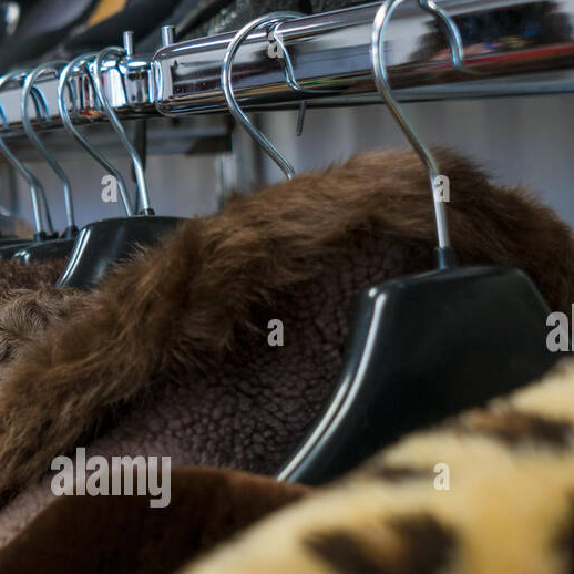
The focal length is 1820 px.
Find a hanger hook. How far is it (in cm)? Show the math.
Location: (37, 137)
Edges: (28, 73), (72, 231)
Span in the image = sqrt((72 - 28)^2 + (231 - 73)^2) = 164 px
Physical span ≈ 11.9 cm
Depth = focal length * physical span / span in the image = 1820 * 11.9 / 164 = 132.1 cm
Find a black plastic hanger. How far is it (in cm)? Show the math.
Location: (114, 229)
Edges: (100, 282), (120, 48)
Span in the image = sqrt((120 - 100)^2 + (282 - 48)^2) = 235 px
Physical span ≈ 15.2 cm
Depth = focal length * physical span / span in the image = 1820 * 15.2 / 235 = 117.7 cm
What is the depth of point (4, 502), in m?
1.024
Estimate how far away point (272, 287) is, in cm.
103.0
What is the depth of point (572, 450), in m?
0.717
